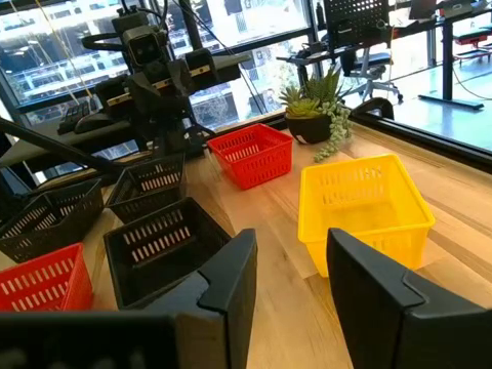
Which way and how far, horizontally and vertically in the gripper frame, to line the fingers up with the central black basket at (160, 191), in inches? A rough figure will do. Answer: left: 6 inches and down: 5 inches
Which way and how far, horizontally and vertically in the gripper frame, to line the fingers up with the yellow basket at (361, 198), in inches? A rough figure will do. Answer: right: 4 inches and down: 4 inches
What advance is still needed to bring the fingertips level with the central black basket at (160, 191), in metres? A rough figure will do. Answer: 0.34 metres
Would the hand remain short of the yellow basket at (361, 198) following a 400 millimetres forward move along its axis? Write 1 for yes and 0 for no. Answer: 0
